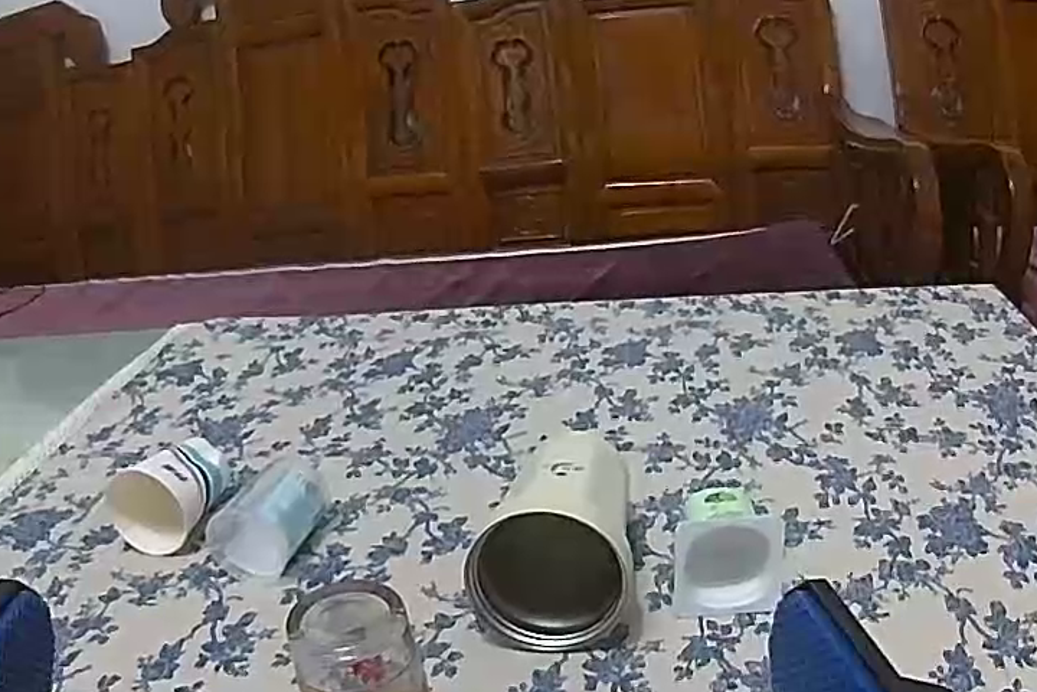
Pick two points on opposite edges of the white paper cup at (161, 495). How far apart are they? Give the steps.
Real size ~ 9.8 cm
Endpoints: (125, 542), (204, 442)
Size in pixels = sqrt((204 - 125)**2 + (542 - 442)**2) = 127 px
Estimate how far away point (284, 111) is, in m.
1.719
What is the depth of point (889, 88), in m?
1.437
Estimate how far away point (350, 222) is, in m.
1.714
